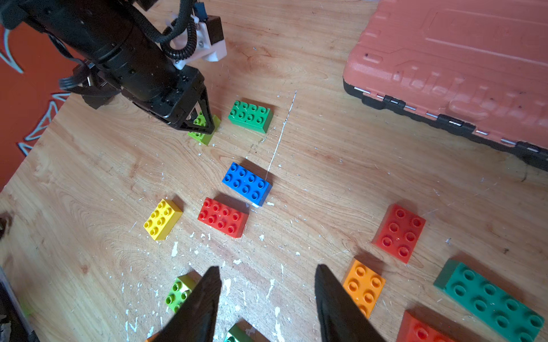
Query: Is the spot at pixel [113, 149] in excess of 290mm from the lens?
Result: Yes.
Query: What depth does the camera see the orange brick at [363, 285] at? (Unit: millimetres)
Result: 198
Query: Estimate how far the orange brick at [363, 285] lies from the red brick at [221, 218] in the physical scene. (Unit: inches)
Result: 7.1
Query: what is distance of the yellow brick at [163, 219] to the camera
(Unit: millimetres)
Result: 285
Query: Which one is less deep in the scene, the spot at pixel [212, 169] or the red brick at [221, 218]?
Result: red brick at [221, 218]
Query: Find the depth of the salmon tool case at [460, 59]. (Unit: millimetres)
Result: 198
